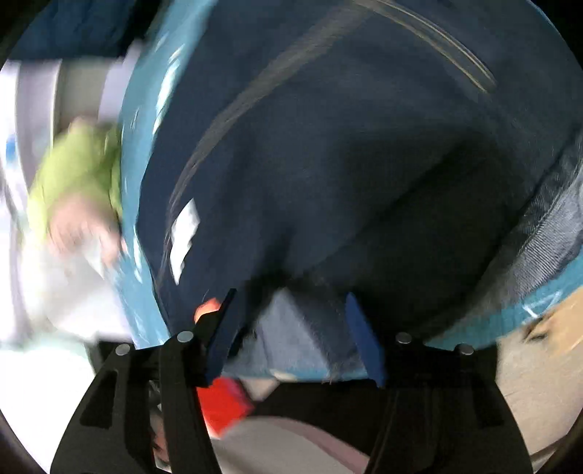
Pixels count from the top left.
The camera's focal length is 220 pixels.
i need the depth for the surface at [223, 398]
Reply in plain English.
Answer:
It's about 115.7 cm away.
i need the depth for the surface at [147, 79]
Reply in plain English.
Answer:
It's about 42.3 cm away.
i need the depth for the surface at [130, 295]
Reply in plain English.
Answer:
It's about 86.5 cm away.
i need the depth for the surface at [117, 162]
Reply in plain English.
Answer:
It's about 74.1 cm away.
